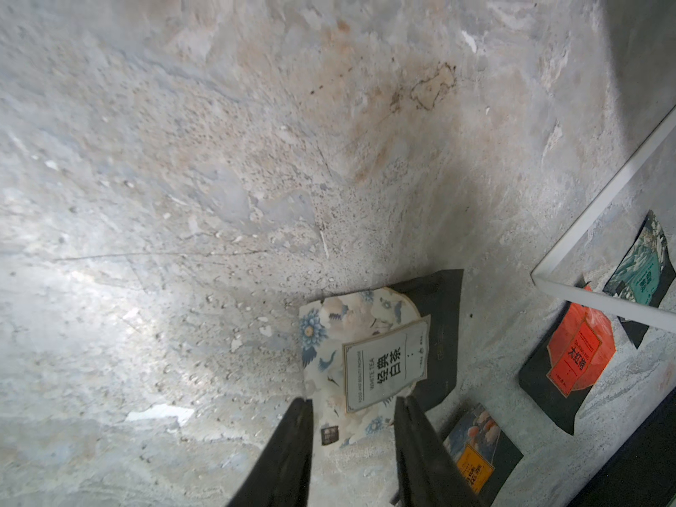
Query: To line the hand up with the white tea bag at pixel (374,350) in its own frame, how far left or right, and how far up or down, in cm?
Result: right 1.2; down 2.0
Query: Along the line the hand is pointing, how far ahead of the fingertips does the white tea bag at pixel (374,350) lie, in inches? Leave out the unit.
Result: 1.8
